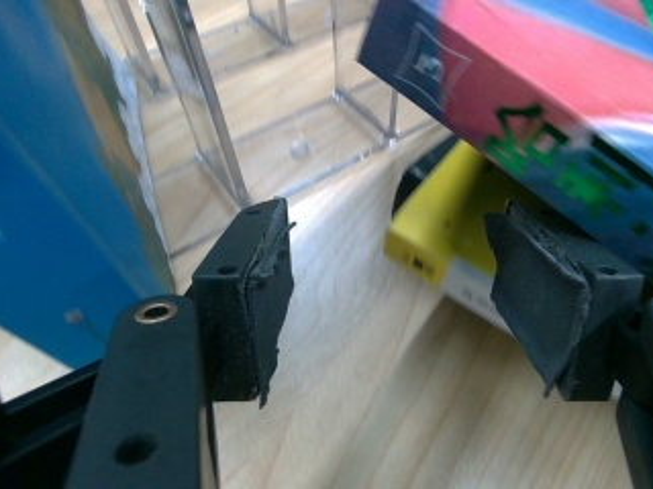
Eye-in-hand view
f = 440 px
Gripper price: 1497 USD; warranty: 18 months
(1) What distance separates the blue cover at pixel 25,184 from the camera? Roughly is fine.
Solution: 3 inches.
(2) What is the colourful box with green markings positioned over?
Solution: It is over part of the yellow box.
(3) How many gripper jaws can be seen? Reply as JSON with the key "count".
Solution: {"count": 2}
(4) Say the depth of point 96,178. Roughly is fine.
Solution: 5 inches.
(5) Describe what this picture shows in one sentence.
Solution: A black two-jawed gripper reaches over a light wooden surface with a yellow box, a colourful pink and blue box, a blue object and some clear plastic holders.
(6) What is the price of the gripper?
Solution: 1497 USD
